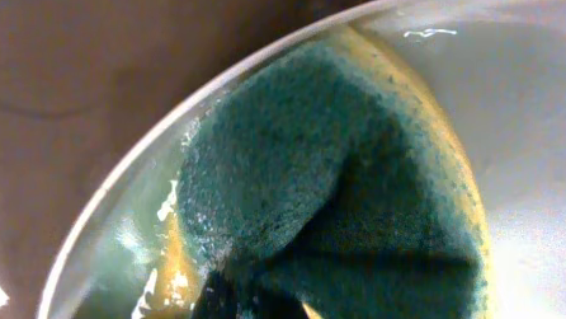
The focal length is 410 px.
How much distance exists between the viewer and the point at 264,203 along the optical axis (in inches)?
3.41

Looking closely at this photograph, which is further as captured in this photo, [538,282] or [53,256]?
[538,282]

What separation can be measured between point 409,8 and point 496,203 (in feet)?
0.179

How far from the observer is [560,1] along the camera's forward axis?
0.281 feet

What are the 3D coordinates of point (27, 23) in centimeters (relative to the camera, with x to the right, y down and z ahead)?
(-5.1, -2.7, 7.7)

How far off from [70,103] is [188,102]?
0.084 ft

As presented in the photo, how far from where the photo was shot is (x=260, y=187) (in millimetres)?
86

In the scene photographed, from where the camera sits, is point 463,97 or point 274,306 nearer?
point 274,306

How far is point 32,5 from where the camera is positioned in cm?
7.6

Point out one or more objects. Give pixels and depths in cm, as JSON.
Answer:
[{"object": "sponge", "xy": [354, 197], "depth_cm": 9.0}]

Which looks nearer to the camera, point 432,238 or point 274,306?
point 274,306

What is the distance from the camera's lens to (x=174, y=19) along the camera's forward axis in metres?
0.081

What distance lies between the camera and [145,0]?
0.078 meters

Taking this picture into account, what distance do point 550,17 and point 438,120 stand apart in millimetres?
30

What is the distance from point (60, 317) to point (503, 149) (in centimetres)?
11.8

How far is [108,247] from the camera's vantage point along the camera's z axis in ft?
0.327

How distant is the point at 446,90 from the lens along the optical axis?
3.56 inches

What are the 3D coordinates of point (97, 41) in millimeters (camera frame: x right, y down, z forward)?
(-38, -24, 80)
